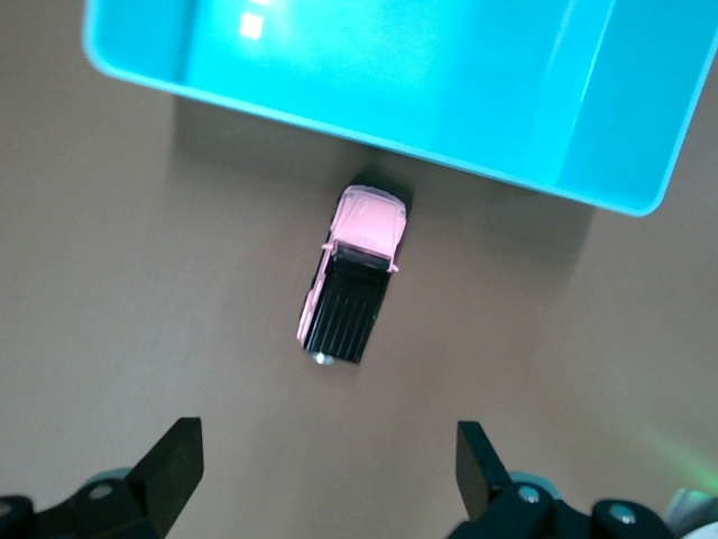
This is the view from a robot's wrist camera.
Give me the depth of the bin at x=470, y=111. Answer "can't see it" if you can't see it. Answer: 12.8 inches
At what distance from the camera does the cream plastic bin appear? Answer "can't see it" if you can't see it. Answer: can't see it
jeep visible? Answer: yep
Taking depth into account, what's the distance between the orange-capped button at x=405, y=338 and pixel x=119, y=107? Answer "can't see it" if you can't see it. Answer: can't see it
